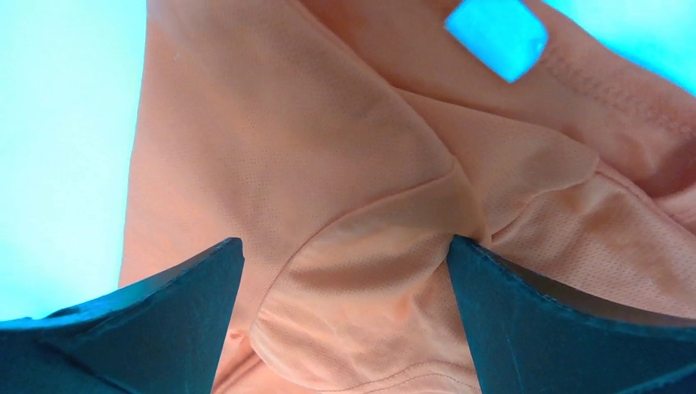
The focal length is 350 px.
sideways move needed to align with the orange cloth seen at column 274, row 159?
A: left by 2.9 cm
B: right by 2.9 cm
A: left by 2.9 cm
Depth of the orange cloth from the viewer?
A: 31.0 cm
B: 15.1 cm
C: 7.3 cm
B: 15.1 cm
